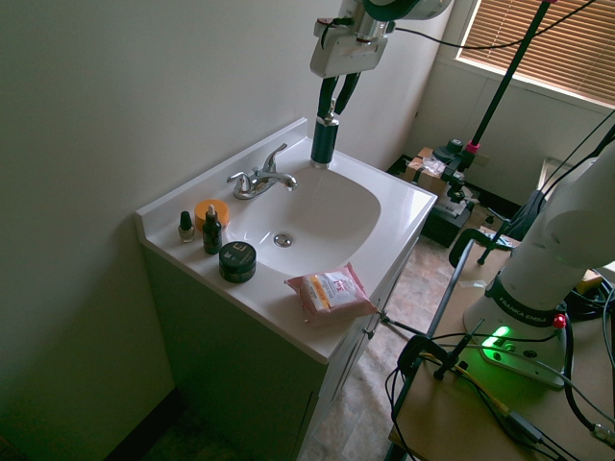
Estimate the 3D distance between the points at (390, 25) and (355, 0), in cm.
10.2
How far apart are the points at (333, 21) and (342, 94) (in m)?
0.182
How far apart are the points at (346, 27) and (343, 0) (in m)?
0.048
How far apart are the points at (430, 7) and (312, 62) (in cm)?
21.2
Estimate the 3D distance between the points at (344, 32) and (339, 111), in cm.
18.5
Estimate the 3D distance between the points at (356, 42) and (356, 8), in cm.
6.0
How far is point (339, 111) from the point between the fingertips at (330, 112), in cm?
2.3
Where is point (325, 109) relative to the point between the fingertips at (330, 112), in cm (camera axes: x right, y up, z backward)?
-1.2, -0.3, 3.0
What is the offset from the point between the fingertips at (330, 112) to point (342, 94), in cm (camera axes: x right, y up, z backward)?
2.6, 3.5, 1.3
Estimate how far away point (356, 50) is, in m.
0.729
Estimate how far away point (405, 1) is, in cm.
53.7
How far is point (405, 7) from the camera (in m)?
0.544
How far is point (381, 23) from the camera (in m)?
0.684
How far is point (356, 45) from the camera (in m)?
0.719
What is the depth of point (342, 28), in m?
0.673
